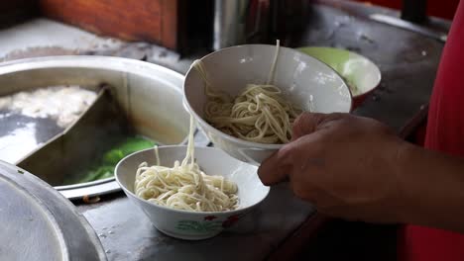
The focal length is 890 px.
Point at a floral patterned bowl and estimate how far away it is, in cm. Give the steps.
Position in the image: (186, 217)
Endpoints: (119, 184), (266, 196)
Size in pixels = √((266 − 119)² + (196 − 184)²) = 147 px
True size ≈ 15.5 cm
Distance from the camera = focal length × true size / size in pixels = 890 × 15.5 / 147 = 93.8 cm
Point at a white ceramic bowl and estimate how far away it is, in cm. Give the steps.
Position in the image: (257, 68)
Endpoints: (185, 98), (342, 80)
Size in pixels = √((342 − 185)² + (98 − 80)²) = 158 px
True size ≈ 16.3 cm
Distance from the camera = focal length × true size / size in pixels = 890 × 16.3 / 158 = 91.8 cm
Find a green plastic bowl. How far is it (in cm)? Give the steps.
Position in the image: (349, 69)
Endpoints: (299, 47), (376, 87)
Size in pixels = √((376 − 299)² + (87 − 47)²) = 87 px
True size ≈ 12.2 cm
Distance from the camera = focal length × true size / size in pixels = 890 × 12.2 / 87 = 124.8 cm
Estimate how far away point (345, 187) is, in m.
0.783
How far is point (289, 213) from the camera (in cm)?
98.4
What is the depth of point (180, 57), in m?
1.288
